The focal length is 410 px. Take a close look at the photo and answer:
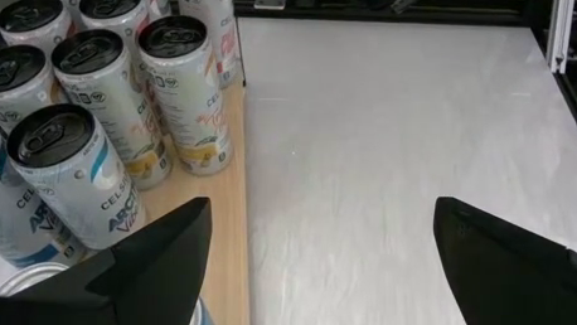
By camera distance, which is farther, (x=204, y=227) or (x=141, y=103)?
(x=141, y=103)

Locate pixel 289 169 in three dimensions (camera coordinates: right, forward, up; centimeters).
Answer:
(0.0, 47.9, -0.8)

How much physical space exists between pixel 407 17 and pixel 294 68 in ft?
0.703

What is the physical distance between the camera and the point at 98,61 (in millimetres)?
296

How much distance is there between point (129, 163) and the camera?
0.366m

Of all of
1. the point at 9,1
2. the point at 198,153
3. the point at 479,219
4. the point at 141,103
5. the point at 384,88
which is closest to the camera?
the point at 479,219

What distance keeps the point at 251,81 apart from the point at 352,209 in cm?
24.0

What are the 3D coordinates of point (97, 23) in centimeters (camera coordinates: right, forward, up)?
(-15.8, 32.9, 11.5)

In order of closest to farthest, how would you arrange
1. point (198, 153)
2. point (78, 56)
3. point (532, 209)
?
1. point (78, 56)
2. point (198, 153)
3. point (532, 209)

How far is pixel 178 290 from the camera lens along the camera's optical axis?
8.3 cm

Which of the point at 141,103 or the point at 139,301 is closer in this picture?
the point at 139,301

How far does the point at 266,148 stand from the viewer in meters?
0.499

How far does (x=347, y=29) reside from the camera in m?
0.641

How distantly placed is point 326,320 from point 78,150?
10.10 inches

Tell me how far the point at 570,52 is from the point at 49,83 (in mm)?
754

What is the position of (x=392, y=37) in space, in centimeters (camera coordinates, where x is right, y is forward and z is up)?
(16.1, 62.7, 19.5)

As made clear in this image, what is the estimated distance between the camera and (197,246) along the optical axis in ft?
0.304

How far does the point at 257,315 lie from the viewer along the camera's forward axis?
1.242 feet

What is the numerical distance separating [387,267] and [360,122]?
192 mm

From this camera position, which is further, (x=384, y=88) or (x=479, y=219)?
(x=384, y=88)

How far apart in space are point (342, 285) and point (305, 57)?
343mm

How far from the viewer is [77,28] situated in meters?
0.359

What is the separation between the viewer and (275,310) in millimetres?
382
